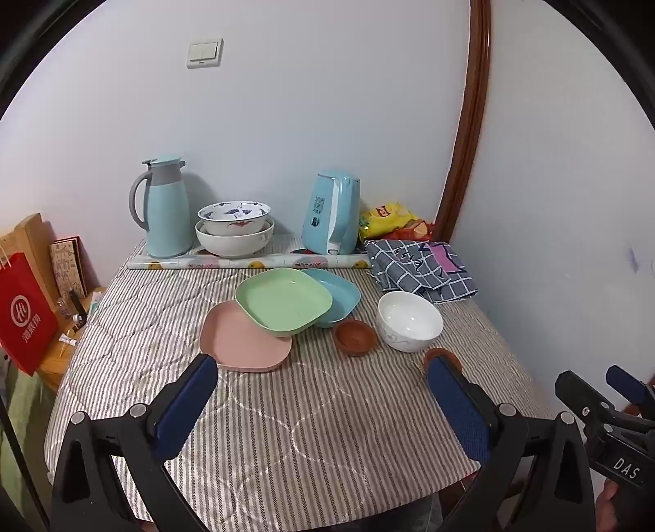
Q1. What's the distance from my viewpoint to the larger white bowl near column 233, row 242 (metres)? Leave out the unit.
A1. 0.50

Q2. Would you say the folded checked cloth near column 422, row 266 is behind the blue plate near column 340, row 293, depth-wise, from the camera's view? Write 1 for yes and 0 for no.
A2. 1

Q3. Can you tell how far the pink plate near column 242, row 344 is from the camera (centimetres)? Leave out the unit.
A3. 37

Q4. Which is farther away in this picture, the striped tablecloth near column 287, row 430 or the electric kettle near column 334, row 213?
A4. electric kettle

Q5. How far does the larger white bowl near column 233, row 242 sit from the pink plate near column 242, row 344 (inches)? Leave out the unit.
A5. 9

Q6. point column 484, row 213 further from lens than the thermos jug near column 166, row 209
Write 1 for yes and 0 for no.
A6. 1

